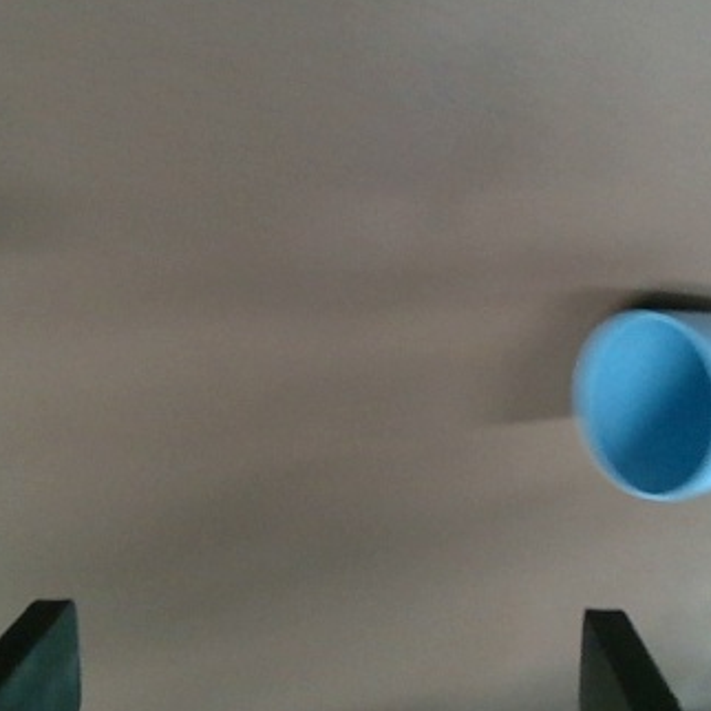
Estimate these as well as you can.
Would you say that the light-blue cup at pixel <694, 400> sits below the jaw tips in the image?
no

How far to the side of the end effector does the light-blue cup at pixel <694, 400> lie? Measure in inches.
right by 5.8 inches

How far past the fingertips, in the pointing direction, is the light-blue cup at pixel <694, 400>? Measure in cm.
21.6 centimeters

